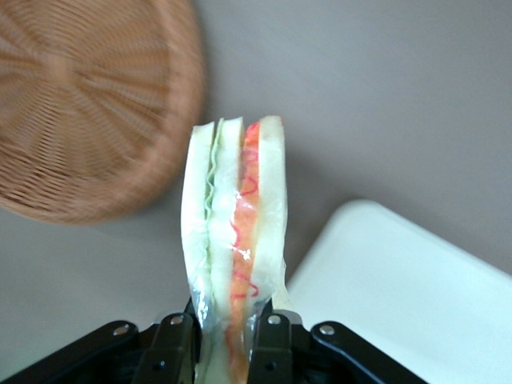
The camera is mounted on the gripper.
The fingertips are 0.179 m off the work surface.
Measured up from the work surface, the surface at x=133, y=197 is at 0.053 m.
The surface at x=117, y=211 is 0.051 m above the work surface.
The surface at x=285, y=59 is 0.000 m above the work surface.
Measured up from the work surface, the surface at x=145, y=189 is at 0.052 m.
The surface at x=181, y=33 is 0.035 m above the work surface.
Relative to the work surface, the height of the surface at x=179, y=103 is 0.038 m.
